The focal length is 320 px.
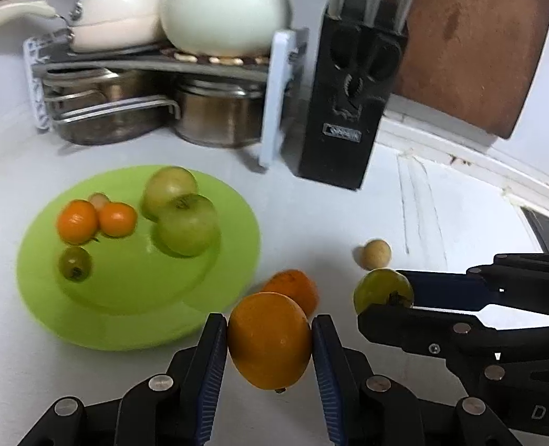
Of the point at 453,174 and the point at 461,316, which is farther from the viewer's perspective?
the point at 453,174

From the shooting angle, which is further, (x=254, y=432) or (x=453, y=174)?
(x=453, y=174)

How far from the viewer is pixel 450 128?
1.574 feet

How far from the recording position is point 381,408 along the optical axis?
6.7 centimetres

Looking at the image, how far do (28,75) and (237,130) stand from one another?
0.344 meters

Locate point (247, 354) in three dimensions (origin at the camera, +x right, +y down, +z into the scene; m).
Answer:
(-0.009, 0.045, 0.105)

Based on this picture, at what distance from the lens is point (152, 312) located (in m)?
0.209

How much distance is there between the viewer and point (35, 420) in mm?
137

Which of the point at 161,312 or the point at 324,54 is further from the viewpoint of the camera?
the point at 324,54

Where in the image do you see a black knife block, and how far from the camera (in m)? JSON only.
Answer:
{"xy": [349, 95], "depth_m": 0.324}

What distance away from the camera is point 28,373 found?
0.160 m

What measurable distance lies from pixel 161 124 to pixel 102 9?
0.669 feet

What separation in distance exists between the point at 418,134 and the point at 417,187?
12.3cm

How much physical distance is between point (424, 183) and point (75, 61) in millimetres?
514

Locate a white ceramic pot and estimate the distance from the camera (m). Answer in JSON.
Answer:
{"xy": [228, 3], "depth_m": 0.268}

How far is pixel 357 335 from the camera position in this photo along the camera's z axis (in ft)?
0.759

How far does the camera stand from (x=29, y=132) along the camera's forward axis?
1.326 feet

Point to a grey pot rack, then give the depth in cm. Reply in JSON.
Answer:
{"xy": [168, 63], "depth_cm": 31.6}

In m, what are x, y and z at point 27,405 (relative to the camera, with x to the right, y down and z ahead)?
(-0.167, 0.120, 0.143)

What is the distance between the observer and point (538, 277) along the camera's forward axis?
0.118m

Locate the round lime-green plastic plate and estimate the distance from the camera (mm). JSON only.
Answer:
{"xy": [115, 321], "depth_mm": 197}

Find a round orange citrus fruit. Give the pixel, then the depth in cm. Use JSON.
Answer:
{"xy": [270, 340], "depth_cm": 10.5}
